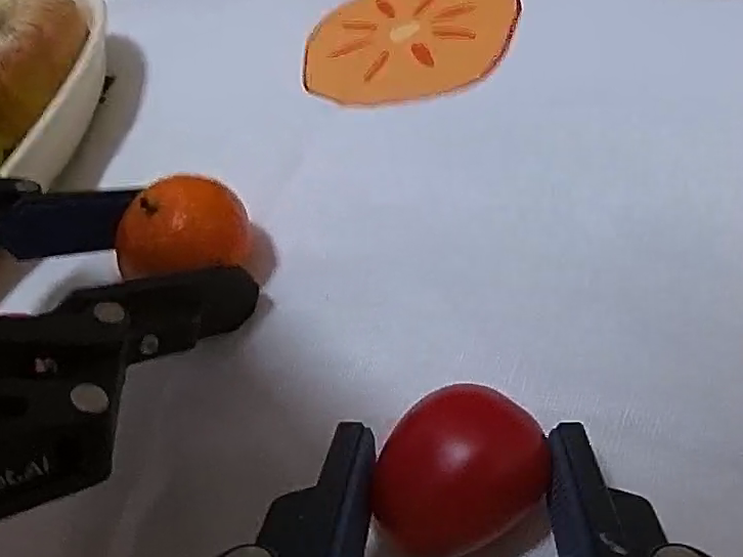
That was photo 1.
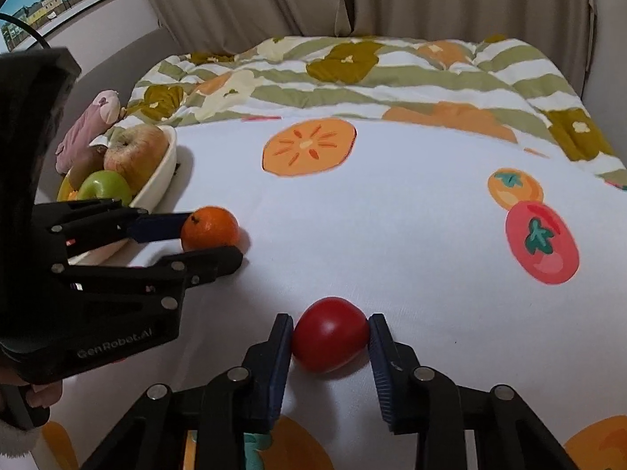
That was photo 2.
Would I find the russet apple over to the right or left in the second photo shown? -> Left.
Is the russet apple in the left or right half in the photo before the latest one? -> Left.
